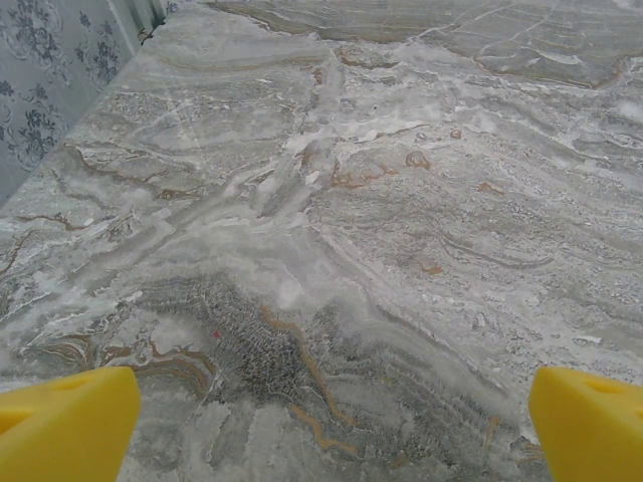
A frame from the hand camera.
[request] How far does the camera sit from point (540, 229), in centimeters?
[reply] 19.1 cm.
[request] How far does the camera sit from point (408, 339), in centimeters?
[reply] 16.2 cm.
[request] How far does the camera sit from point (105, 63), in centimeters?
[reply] 39.4 cm.
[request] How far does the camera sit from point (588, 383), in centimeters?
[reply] 7.8 cm.
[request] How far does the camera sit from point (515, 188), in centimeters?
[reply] 20.9 cm.
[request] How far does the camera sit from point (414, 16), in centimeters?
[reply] 34.1 cm.
